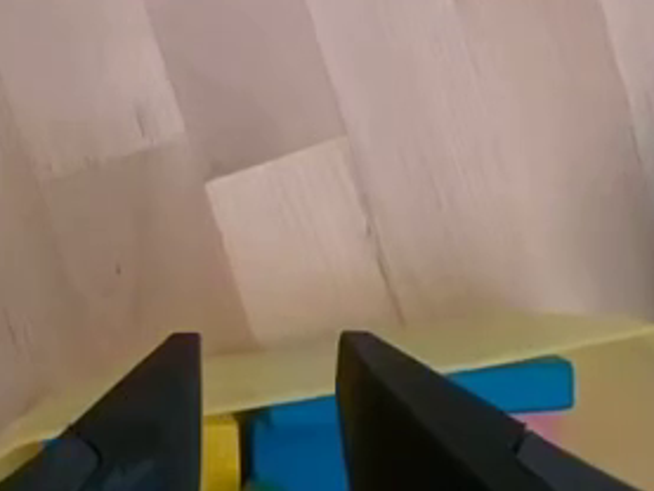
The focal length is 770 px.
Operator: In this photo, does the spot at (537, 402) lie less than 0.5 m from the point the shot was taken from?
Robot: Yes.
Operator: Give me the direct distance from the spot at (55, 168) to the spot at (253, 8). Roughly is fine.
Robot: Approximately 0.08 m.
Operator: nearer the camera? the spot at (128, 428) or the spot at (76, 83)
Robot: The spot at (128, 428).
Operator: What's the camera's distance to the spot at (461, 402)? Roughly is fine.
Robot: Approximately 0.08 m.
